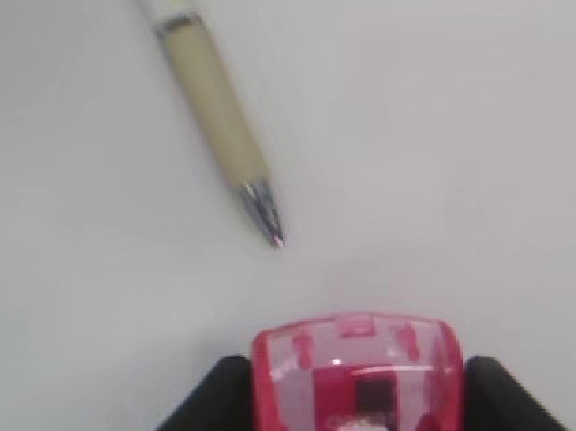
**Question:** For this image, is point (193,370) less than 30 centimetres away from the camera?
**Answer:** Yes.

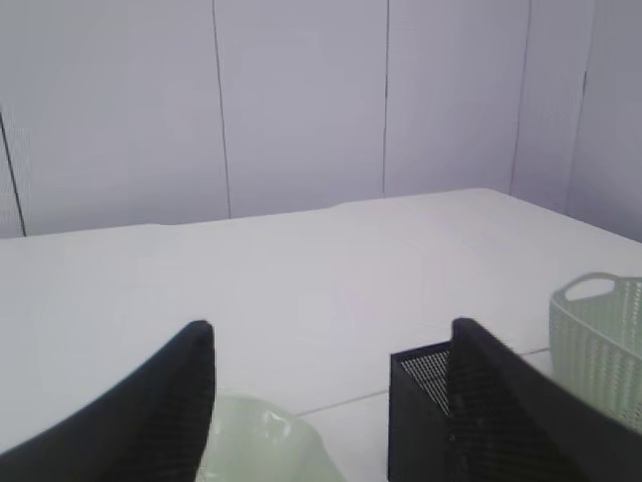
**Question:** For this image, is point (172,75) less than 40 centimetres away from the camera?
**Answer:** No.

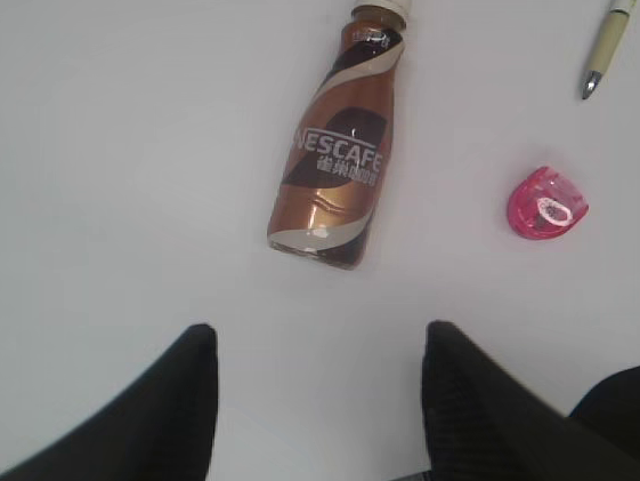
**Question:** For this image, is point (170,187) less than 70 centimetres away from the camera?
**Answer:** Yes.

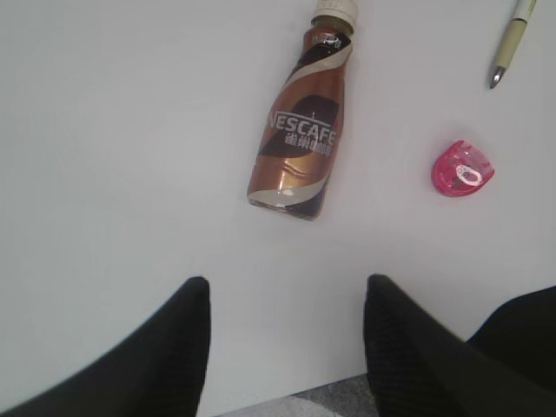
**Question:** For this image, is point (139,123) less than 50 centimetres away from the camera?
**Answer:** Yes.

